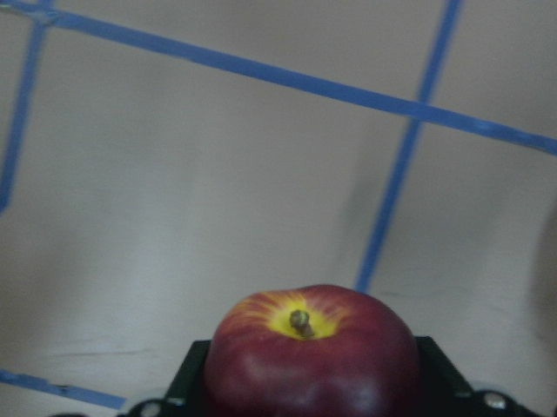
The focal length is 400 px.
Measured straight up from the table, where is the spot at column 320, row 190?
about 0.0 in
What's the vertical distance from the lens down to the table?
about 10.1 in
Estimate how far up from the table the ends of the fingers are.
about 4.2 in
